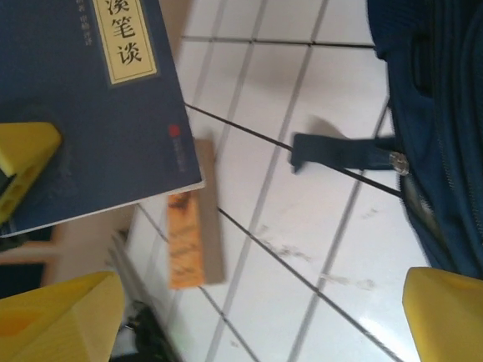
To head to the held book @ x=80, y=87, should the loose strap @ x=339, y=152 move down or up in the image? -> Up.
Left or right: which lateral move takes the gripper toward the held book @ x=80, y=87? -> Left.
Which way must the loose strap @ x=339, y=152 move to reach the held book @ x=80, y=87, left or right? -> Left.
